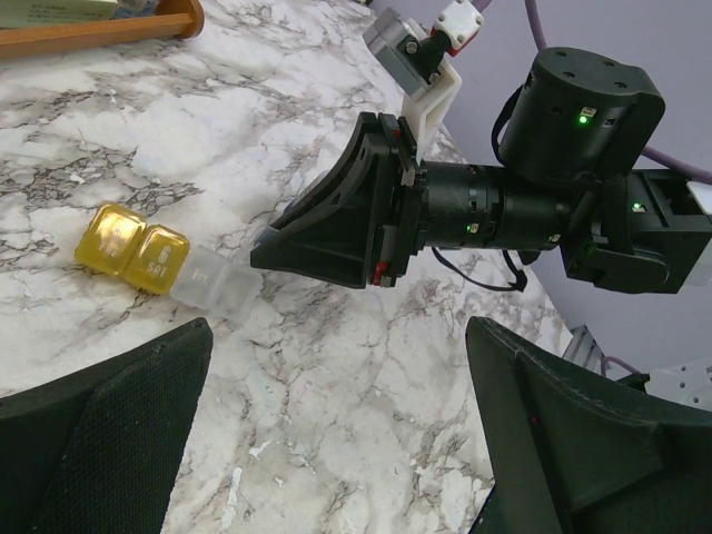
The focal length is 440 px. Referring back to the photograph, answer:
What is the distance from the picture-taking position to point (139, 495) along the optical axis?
99mm

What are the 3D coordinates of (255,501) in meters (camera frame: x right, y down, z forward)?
(-0.068, 0.148, 0.280)

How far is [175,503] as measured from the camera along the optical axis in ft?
0.818

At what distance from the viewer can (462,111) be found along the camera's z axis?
80.7cm

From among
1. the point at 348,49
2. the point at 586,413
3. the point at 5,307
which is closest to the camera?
the point at 586,413

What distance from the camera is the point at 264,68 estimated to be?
1.628 ft

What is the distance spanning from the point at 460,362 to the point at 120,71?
17.17 inches

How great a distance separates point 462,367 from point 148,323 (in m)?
0.341

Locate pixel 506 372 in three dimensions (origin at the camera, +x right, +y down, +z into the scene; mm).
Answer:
(37, 25, 111)

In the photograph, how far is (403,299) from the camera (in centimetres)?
48.0

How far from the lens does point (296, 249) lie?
287 millimetres

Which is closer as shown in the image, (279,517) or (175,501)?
(175,501)

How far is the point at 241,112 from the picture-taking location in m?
0.436

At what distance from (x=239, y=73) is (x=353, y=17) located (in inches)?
14.66

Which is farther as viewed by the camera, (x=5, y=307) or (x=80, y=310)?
(x=80, y=310)

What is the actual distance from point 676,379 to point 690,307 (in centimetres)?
34.7

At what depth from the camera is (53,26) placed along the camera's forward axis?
299 millimetres
